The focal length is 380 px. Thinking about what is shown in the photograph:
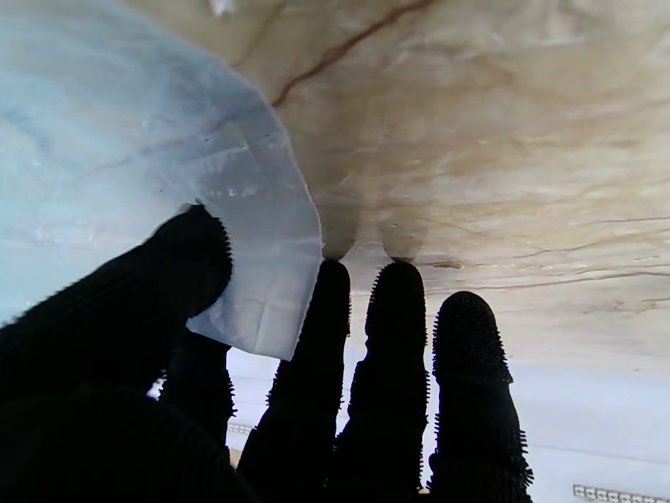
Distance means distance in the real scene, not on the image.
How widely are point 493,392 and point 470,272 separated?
0.173ft

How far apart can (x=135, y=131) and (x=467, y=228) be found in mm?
92

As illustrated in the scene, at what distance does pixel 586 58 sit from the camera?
0.199ft

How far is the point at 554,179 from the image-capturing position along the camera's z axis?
0.089 metres

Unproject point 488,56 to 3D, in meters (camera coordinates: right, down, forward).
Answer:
(0.023, -0.029, 0.061)

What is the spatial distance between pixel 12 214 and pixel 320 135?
0.129m

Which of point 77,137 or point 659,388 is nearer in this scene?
point 77,137

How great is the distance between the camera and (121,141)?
89 mm

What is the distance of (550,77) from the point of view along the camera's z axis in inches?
2.53

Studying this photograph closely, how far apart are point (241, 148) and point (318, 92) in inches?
0.93

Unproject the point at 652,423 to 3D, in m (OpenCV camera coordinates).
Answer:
(0.240, 0.132, 0.318)

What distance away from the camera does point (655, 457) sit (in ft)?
1.016

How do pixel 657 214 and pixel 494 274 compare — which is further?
pixel 494 274

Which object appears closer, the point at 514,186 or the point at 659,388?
the point at 514,186

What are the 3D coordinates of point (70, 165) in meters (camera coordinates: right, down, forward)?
(-0.076, -0.025, 0.100)

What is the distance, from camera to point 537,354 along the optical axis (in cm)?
28.9

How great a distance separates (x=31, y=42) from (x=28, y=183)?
0.222 ft

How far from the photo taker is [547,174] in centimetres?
8.8

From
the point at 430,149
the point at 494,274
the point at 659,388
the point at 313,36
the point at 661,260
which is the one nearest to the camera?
the point at 313,36

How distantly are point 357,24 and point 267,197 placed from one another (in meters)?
0.050

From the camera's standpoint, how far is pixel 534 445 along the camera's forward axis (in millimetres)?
331

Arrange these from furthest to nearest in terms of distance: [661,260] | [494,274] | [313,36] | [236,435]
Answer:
[236,435]
[494,274]
[661,260]
[313,36]

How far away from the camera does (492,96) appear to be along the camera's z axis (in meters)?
0.069
